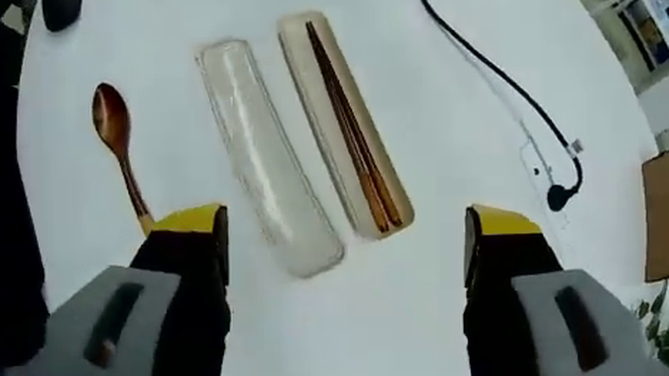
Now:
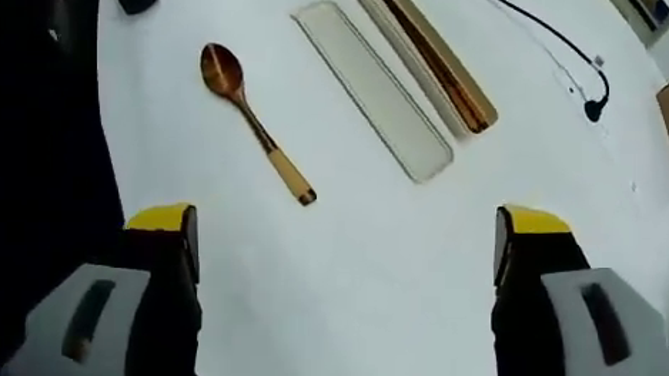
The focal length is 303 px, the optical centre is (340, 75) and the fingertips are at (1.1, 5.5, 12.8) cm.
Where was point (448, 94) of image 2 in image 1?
[360, 181]
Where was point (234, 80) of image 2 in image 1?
[120, 130]
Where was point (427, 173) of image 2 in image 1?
[308, 270]
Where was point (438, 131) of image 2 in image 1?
[331, 224]
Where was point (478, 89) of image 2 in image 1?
[397, 179]
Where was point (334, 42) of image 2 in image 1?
[232, 96]
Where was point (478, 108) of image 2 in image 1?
[393, 203]
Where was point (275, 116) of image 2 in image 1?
[152, 179]
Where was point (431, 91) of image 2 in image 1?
[339, 174]
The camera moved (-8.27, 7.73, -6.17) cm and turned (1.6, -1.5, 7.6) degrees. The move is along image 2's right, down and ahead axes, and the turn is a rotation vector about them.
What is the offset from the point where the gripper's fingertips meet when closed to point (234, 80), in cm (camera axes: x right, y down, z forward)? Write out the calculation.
In image 1: (120, 130)
Lens distortion: too large to triangulate
Estimated depth: about 28.1 cm
Right of the camera: about -10.2 cm
Down from the camera: about 0.4 cm
From the fingertips = (right, down, depth) - fingertips = (-10.2, 0.4, 28.1) - (1.1, 5.5, 12.8) = (-11.3, -5.1, 15.3) cm
Between the fingers? no
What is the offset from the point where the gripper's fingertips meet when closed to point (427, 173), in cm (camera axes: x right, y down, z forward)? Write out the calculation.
In image 1: (308, 270)
Lens distortion: too large to triangulate
Estimated depth: about 27.1 cm
Right of the camera: about 8.3 cm
Down from the camera: about 9.3 cm
From the fingertips = (right, down, depth) - fingertips = (8.3, 9.3, 27.1) - (1.1, 5.5, 12.8) = (7.2, 3.8, 14.3) cm
Between the fingers? no
